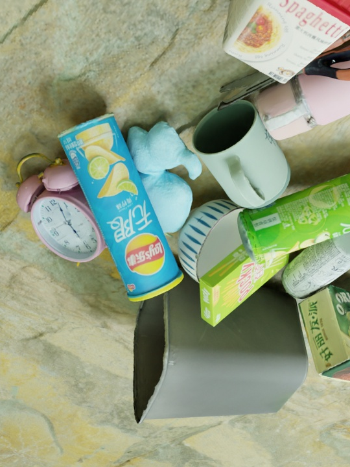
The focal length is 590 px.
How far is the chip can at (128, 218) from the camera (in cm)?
69.2
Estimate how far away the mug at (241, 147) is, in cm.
67.7
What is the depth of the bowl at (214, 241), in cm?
78.2
